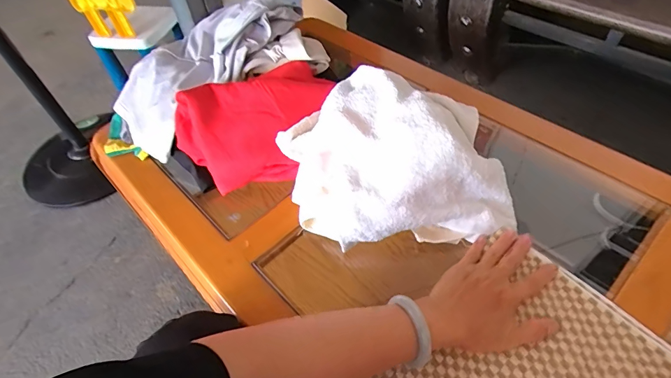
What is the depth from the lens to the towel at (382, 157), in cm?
55.9
